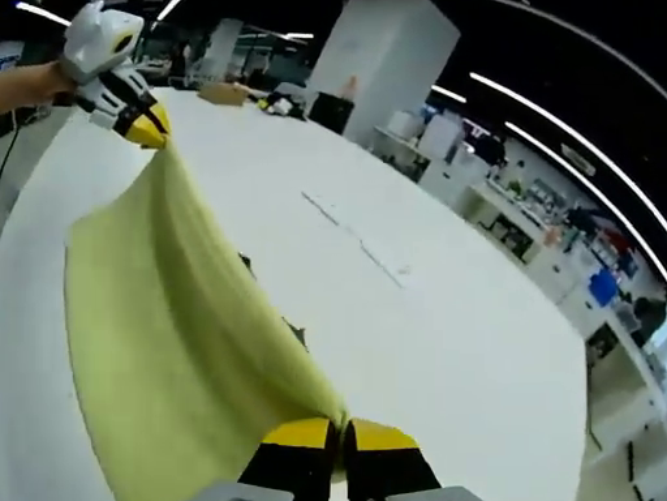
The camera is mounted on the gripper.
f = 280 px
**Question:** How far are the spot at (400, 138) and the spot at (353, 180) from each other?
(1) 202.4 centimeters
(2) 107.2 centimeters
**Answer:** 1

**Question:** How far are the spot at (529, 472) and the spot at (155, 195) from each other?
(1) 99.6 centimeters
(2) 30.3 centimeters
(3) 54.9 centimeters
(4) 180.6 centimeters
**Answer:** 3

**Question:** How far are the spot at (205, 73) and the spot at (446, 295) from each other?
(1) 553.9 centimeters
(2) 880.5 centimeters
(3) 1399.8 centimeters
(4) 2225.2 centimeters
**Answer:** 1

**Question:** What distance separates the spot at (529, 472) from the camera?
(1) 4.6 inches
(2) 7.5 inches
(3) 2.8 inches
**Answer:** 2

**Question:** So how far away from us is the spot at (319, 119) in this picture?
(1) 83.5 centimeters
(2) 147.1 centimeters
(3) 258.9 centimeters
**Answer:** 3

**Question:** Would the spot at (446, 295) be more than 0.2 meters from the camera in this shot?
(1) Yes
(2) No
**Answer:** 1

